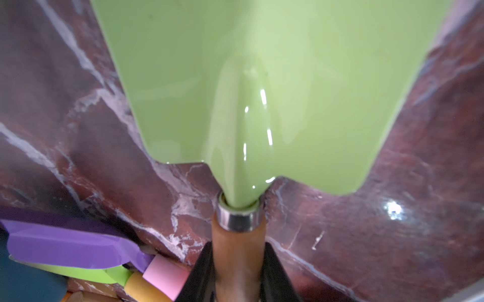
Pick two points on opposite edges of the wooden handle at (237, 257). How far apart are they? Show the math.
Real size ≈ 2.1 cm
Edge pixels: (213, 257), (263, 257)
Size in the image = 263 − 213 = 50 px
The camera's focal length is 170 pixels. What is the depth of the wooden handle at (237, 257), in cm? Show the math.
Depth = focal length × real size ÷ size in the image = 170 × 2.1 ÷ 50 = 7.1 cm
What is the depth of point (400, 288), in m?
0.107
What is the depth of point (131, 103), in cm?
6.8
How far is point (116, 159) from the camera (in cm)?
9.2
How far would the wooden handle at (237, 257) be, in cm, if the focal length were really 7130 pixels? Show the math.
Depth = focal length × real size ÷ size in the image = 7130 × 2.1 ÷ 50 = 299.5 cm
